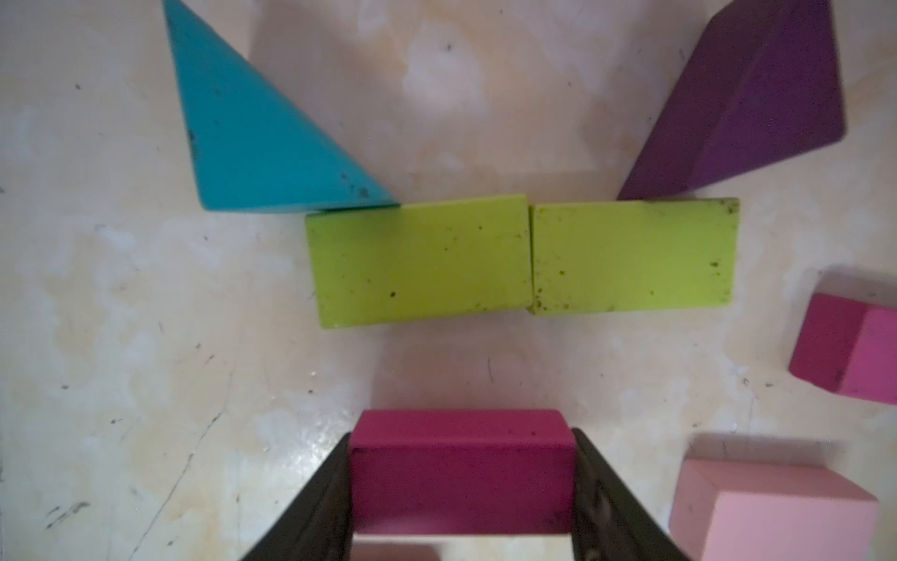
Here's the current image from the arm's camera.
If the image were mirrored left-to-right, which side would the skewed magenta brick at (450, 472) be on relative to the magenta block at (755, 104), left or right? right
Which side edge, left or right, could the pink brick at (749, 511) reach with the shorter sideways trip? right
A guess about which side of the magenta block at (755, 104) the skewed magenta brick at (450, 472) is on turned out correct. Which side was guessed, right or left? left
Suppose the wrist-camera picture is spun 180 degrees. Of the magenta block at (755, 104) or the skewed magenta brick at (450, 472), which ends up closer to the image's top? the skewed magenta brick
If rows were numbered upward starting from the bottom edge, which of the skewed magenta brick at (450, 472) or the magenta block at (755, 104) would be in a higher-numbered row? the magenta block
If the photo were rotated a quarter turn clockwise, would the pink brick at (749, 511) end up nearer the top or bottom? bottom
